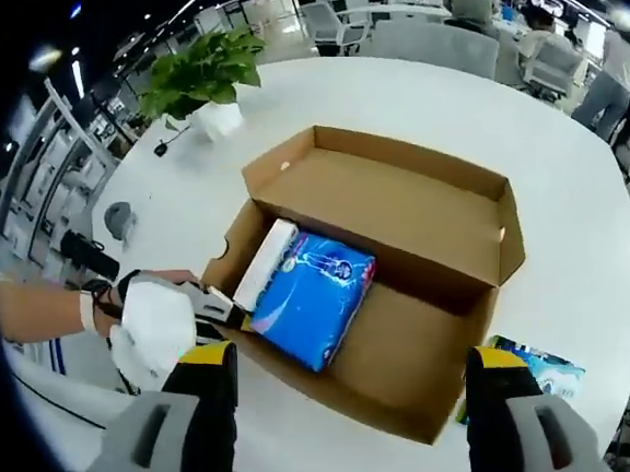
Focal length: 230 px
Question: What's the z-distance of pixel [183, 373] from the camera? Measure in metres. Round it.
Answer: 0.07 m

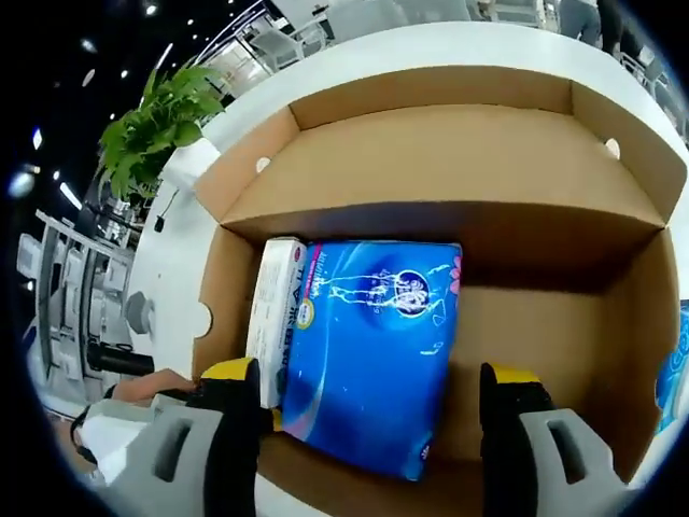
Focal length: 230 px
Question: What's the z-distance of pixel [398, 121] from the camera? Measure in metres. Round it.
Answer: 0.16 m

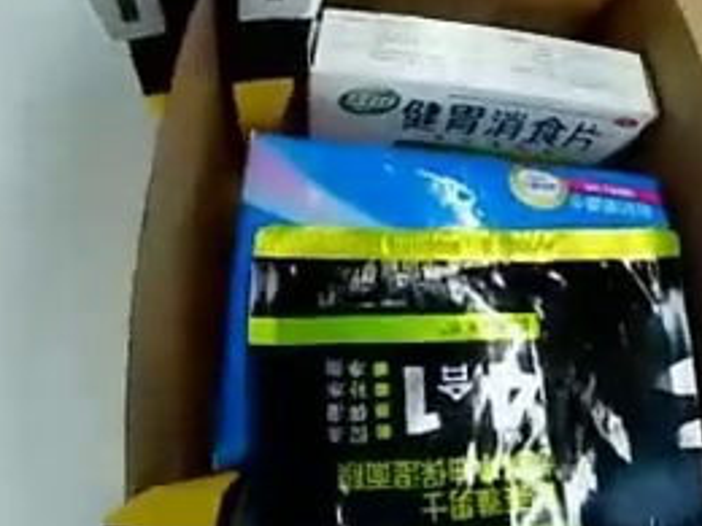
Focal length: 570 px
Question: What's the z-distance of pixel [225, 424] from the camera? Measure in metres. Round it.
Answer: 0.14 m

